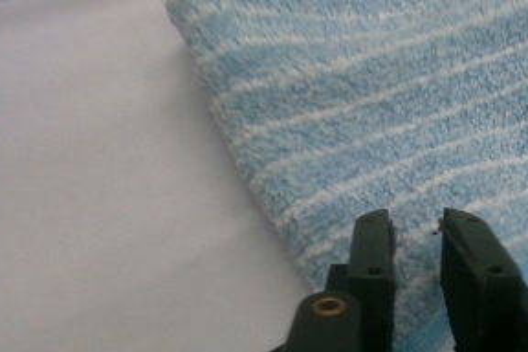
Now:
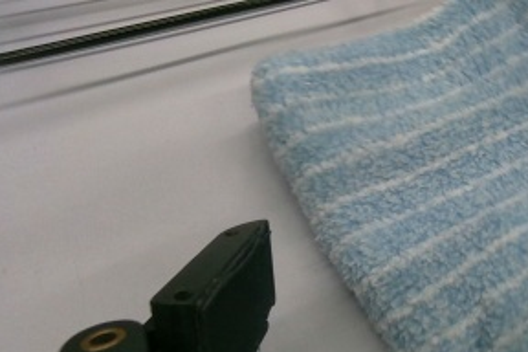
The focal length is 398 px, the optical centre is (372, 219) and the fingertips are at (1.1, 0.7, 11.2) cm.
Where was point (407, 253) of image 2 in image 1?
[335, 189]
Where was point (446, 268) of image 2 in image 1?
[373, 208]
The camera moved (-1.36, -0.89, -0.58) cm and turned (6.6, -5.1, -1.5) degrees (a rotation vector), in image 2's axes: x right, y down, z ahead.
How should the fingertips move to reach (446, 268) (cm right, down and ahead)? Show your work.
Same point in image 1: (373, 208)
Lens distortion: small
With the camera's turn undone = (373, 208) rotated by (-6.6, 5.1, 1.5) degrees = (408, 255)
Shift in x = 408 - 446 = -38 px
Pixels from centre = 408 - 372 = 36 px
Depth = (focal length × move right - pixels from centre × move ahead) / shift = (398 × (-1.36) - 36 × (-0.58)) / (-38) = (-541.28 - (-20.88)) / (-38) = -520.4 / (-38) = 13.7 cm
Right of the camera = (x - centre x) × depth / focal length = (446 - 372) × 13.7 / 398 = 2.5 cm
Down from the camera = (y - centre y) × depth / focal length = (268 - 219) × 13.7 / 398 = 1.7 cm
From the fingertips = (right, down, depth) - fingertips = (2.5, 1.7, 13.7) - (1.1, 0.7, 11.2) = (1.4, 1.0, 2.5) cm
Between the fingers? no
